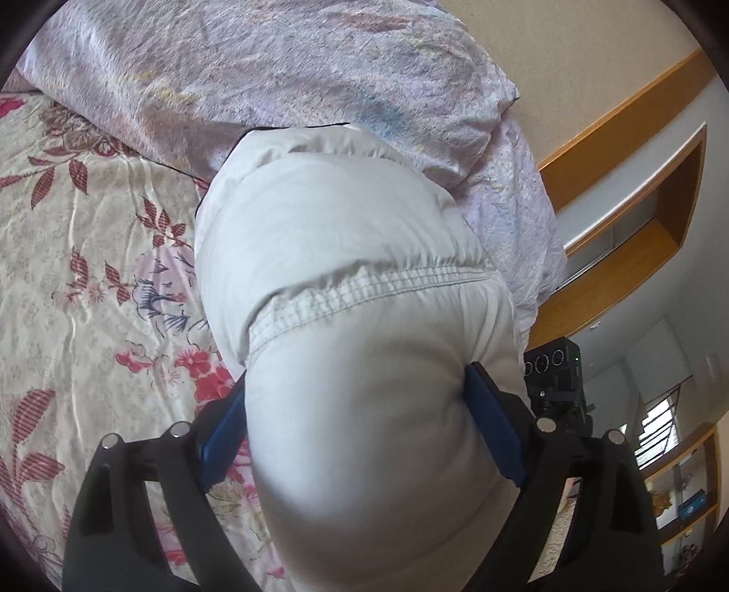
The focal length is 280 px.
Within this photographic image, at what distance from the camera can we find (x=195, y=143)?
16.9 centimetres

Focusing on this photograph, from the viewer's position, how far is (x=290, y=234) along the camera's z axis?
96mm

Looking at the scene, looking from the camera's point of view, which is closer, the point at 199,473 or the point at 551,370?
the point at 199,473

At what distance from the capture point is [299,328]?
8.5 centimetres

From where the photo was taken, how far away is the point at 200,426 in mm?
68

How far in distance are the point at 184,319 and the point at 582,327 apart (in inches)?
74.74

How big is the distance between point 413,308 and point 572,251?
2.929 feet

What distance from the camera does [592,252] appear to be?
4.103 feet

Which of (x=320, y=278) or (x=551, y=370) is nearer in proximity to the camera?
(x=320, y=278)

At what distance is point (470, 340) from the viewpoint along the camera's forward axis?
11.4 centimetres

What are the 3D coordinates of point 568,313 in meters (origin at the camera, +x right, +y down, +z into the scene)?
(1.291, 0.101, 1.406)

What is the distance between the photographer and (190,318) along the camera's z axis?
142 mm

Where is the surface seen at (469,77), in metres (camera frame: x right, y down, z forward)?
(0.130, -0.267, 0.242)

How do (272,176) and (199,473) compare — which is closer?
(199,473)

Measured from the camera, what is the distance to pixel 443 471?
85mm

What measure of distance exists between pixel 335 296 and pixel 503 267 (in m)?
0.415

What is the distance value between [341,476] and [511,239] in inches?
16.81
